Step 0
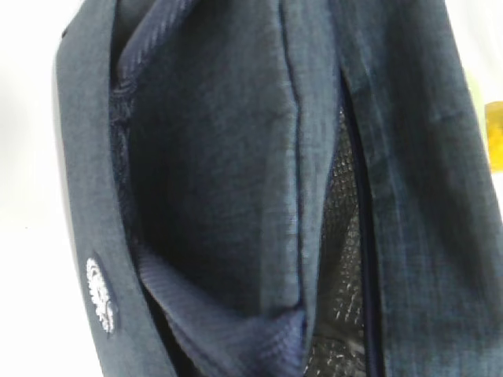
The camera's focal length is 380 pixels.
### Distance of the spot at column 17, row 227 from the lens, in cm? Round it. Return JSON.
{"estimate_cm": 25}

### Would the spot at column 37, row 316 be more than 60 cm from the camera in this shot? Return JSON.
{"estimate": false}

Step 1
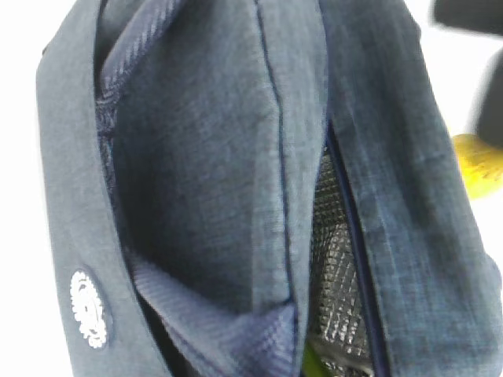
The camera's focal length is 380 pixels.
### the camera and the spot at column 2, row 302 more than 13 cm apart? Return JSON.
{"estimate": true}

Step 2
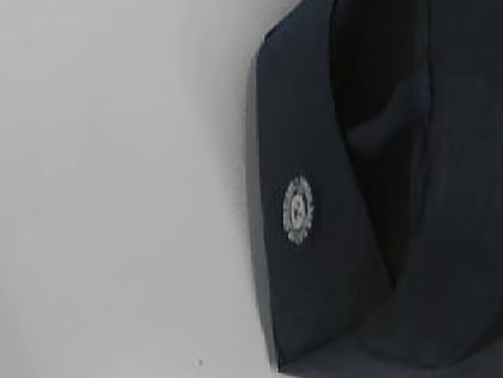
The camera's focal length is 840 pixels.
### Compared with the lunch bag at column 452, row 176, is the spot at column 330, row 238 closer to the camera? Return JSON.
{"estimate": false}

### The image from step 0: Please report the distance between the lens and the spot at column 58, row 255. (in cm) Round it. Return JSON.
{"estimate_cm": 26}

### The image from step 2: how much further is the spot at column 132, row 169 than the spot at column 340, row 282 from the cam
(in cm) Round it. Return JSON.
{"estimate_cm": 8}

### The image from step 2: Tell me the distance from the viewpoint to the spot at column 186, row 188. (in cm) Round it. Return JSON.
{"estimate_cm": 45}

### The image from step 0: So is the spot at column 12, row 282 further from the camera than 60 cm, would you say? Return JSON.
{"estimate": false}

